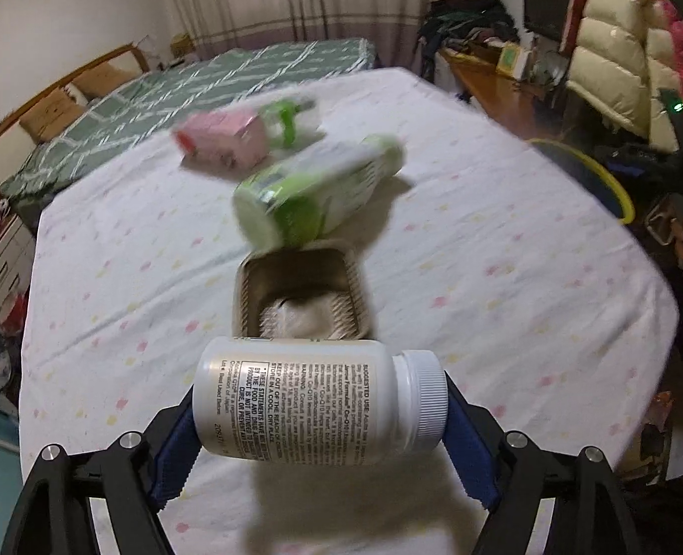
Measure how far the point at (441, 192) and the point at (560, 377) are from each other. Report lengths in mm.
179

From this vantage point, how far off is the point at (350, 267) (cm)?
17.8

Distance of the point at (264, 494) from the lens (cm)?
12.0

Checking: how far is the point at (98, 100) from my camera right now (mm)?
1397

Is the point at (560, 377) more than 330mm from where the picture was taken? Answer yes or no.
no

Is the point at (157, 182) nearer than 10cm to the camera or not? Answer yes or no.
no

